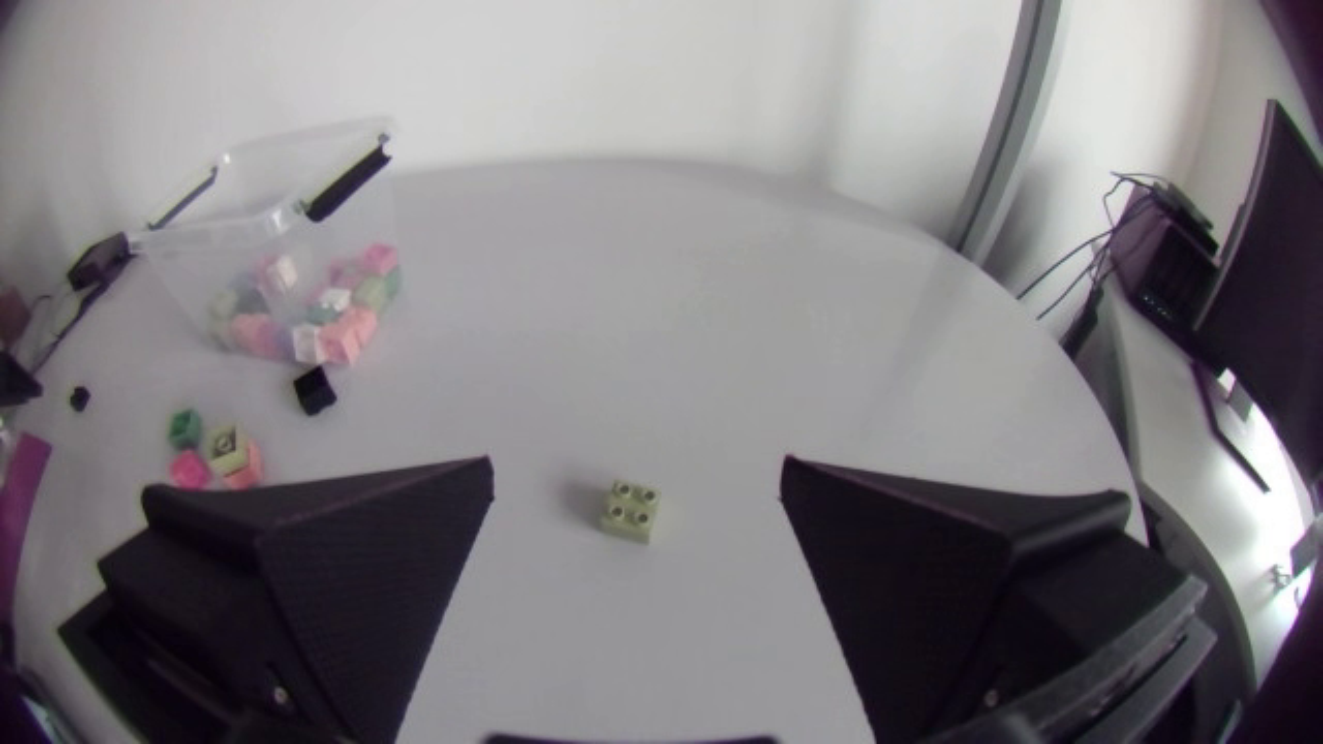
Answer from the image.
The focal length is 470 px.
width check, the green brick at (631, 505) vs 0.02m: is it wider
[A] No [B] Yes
B
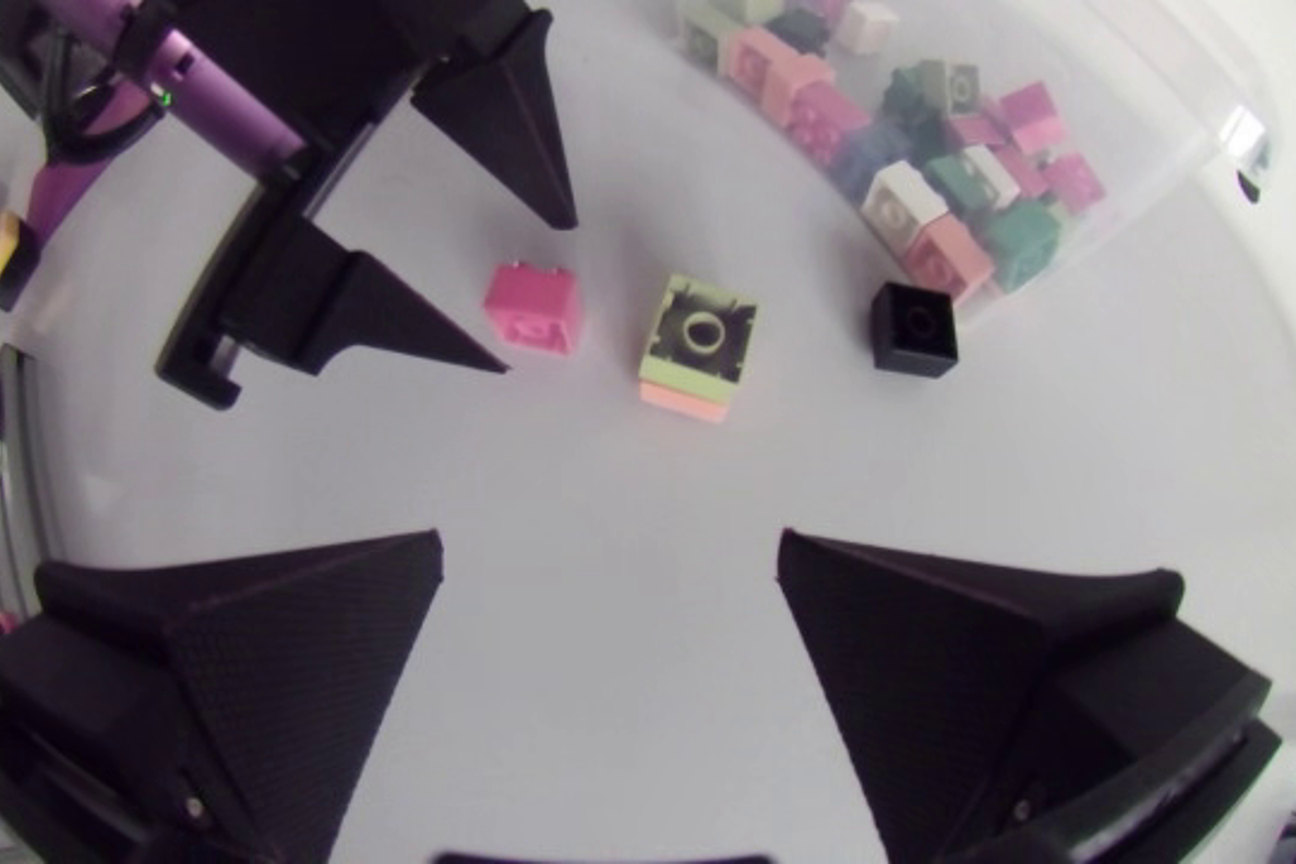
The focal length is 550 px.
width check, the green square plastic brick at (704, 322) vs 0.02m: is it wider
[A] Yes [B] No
A
